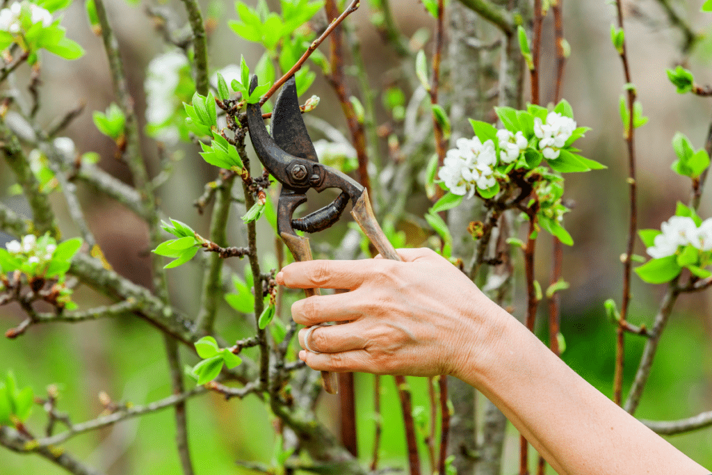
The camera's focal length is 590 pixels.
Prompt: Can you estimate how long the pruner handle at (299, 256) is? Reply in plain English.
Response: Along its longest axis, the pruner handle at (299, 256) measures 9.9 cm.

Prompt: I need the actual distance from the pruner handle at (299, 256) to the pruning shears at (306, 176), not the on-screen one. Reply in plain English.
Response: A string stretched from the pruner handle at (299, 256) to the pruning shears at (306, 176) would measure 5.0 cm.

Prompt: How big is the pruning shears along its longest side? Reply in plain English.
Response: Measured along its longest side, the pruning shears is about 20.1 cm.

